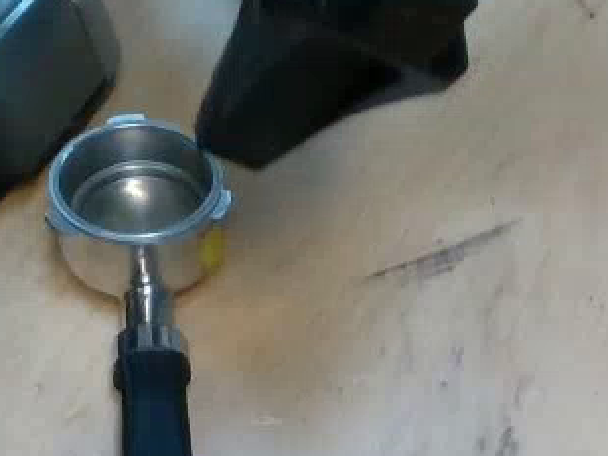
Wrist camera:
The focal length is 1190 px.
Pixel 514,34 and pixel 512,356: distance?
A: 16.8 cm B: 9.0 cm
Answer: A
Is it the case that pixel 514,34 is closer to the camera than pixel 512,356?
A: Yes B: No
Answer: B
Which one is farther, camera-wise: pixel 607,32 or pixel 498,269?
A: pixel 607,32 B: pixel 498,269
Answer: A
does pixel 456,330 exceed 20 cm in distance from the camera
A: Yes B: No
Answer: A
